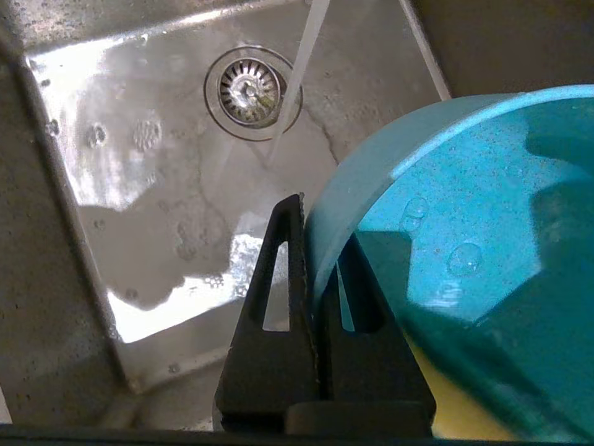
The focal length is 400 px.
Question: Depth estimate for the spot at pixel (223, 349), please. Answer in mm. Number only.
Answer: 425

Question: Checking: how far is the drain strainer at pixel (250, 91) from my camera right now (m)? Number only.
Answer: 0.479

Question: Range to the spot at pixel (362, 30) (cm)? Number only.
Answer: 52.7

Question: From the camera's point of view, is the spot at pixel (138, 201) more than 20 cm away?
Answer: yes

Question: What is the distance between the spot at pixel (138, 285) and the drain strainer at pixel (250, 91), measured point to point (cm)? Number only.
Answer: 25.8

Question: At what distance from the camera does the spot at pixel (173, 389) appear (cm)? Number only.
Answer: 39.4

